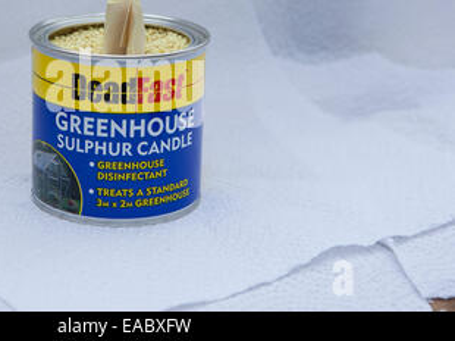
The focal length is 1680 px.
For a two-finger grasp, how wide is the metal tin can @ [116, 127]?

72 mm wide.

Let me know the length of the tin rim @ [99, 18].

80 mm or so.

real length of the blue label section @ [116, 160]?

Roughly 72 mm.

